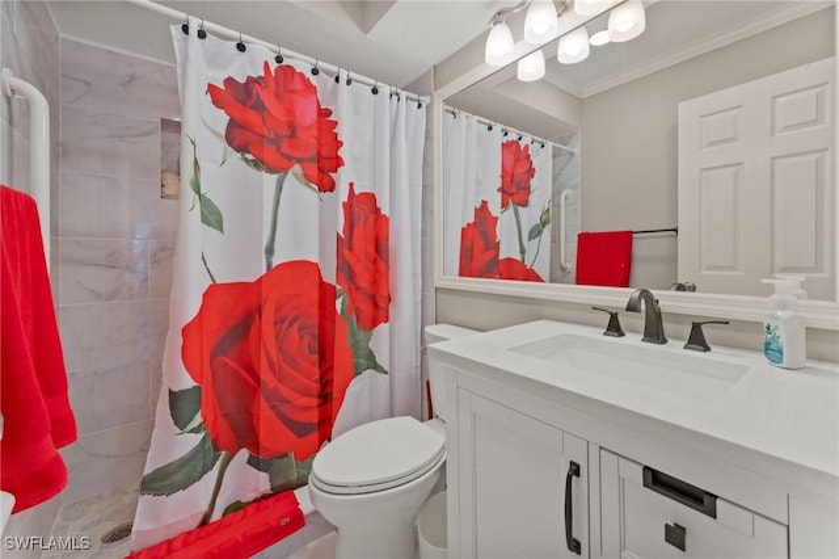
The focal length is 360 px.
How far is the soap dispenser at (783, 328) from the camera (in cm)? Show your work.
Edge pixels: (784, 274), (786, 369)
Real size ~ 20.5 cm
Size in the image = sqrt((786 - 784)**2 + (369 - 274)**2) = 95 px
Distance from the camera = focal length * real size / size in the image = 360 * 20.5 / 95 = 77.7 cm
